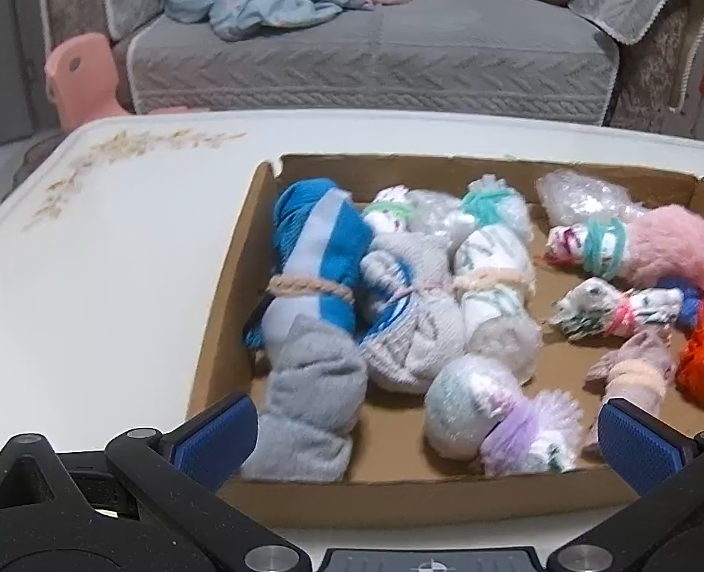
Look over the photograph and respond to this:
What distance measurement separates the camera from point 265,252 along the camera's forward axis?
30.7 cm

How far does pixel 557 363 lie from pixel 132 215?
324mm

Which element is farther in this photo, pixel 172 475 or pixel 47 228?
pixel 47 228

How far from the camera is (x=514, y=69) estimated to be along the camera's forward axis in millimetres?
1079

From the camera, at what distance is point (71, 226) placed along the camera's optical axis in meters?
0.386

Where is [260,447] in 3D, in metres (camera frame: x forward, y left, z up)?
(0.193, 0.036, -0.061)

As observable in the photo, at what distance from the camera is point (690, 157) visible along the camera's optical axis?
467 millimetres

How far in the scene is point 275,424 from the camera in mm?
197

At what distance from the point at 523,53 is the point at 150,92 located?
865mm

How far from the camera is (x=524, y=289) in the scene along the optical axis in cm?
26.4

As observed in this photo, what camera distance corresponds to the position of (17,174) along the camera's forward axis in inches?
59.32

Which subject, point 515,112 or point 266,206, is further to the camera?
point 515,112

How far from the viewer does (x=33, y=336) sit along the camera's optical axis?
296mm

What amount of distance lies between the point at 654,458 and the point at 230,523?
8.8 centimetres

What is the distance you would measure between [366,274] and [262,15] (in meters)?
1.014

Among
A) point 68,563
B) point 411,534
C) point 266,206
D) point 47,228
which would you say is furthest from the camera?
point 47,228

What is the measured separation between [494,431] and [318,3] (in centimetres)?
120.3

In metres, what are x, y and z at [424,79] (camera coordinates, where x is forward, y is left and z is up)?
(1.112, -0.151, 0.459)

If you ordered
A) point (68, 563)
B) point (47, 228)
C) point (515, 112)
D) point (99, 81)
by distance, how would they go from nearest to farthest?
point (68, 563) → point (47, 228) → point (99, 81) → point (515, 112)

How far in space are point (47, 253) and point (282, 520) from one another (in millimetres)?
285

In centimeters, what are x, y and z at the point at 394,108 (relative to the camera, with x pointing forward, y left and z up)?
(116.0, -8.9, 40.2)

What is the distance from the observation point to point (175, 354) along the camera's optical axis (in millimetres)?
285

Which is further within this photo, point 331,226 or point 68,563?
point 331,226
